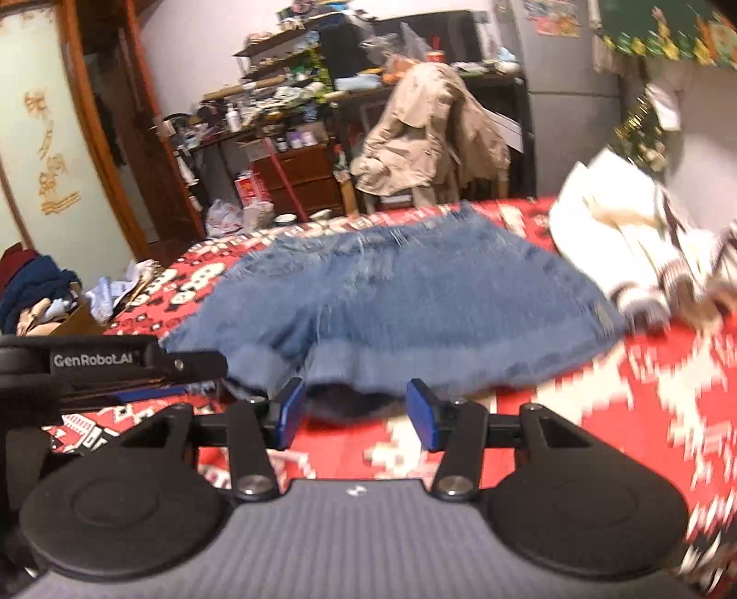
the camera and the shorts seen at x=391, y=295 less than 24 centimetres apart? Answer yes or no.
no
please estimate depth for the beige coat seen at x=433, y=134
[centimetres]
103.7 centimetres
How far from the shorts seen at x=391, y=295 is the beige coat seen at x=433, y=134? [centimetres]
89.7 centimetres
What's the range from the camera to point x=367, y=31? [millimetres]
1512 millimetres
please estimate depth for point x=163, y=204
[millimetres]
2574 millimetres
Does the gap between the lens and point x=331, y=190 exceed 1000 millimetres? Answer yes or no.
yes
